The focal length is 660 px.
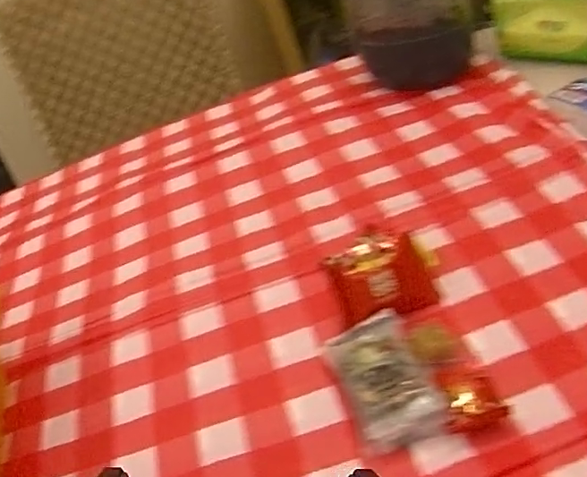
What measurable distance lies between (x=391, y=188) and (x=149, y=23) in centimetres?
92.8

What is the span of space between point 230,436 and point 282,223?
0.215 m

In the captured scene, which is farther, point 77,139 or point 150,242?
point 77,139

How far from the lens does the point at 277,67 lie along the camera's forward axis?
1593mm

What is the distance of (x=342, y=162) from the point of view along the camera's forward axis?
23.53 inches

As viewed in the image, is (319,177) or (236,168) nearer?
(319,177)

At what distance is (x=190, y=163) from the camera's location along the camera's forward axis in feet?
2.230

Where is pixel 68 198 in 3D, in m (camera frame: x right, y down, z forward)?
(-0.255, -0.050, 0.734)

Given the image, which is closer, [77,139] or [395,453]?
[395,453]

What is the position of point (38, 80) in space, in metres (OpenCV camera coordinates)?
(-0.515, -0.336, 1.285)

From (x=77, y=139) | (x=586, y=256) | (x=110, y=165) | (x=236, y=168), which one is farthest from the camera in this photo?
(x=77, y=139)

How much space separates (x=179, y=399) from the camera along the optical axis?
1.346 ft

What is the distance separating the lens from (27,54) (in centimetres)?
125.8

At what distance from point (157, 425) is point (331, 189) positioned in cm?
26.1

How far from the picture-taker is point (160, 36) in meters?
1.306

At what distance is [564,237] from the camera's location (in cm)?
42.8

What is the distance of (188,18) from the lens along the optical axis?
1.302 m

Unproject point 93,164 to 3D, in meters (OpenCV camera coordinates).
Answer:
(-0.243, -0.095, 0.793)

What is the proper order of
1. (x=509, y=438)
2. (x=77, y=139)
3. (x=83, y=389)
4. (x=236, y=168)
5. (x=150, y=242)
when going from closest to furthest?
1. (x=509, y=438)
2. (x=83, y=389)
3. (x=150, y=242)
4. (x=236, y=168)
5. (x=77, y=139)

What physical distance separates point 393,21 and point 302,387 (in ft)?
1.334

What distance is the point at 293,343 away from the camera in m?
0.424

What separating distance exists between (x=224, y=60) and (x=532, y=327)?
109.6 cm

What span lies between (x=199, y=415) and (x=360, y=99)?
41.5cm
